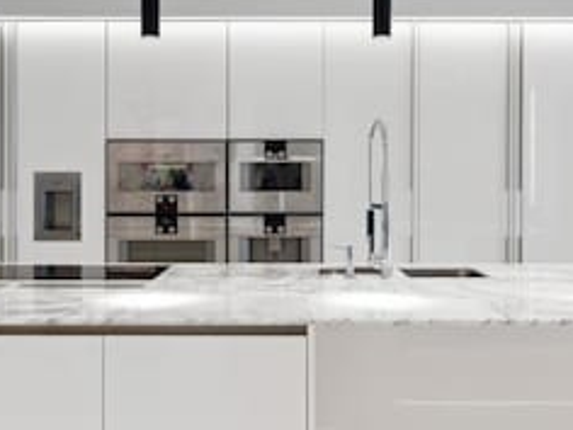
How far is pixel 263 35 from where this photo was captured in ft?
17.5

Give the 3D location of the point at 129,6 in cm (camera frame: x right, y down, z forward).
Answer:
(-91, -122, 521)

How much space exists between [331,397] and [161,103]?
8.97 ft

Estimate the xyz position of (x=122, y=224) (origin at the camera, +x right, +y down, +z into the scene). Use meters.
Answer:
(-0.98, 0.05, 5.41)

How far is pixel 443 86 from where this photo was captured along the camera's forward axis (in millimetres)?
5388

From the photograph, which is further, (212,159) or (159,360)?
(212,159)

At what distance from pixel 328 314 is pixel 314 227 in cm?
296

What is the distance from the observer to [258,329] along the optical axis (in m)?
2.47

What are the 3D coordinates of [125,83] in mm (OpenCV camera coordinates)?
(-964, -784, 5366)

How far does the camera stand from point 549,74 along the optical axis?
17.7ft

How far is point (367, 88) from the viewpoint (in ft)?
17.6

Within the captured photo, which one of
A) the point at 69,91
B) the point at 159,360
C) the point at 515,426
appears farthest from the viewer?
the point at 69,91

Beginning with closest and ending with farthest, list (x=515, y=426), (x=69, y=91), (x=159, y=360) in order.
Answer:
(x=159, y=360), (x=515, y=426), (x=69, y=91)

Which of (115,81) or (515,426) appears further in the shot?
(115,81)

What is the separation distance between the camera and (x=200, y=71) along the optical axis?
5360 millimetres

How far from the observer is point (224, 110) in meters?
5.36

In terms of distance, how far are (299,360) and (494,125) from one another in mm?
3313

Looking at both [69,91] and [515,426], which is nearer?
[515,426]

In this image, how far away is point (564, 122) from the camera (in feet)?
17.7

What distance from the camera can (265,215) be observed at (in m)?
5.41

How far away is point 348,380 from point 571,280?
2.86 ft

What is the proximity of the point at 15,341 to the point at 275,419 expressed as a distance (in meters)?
0.73

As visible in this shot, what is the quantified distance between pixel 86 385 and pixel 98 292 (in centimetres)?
46
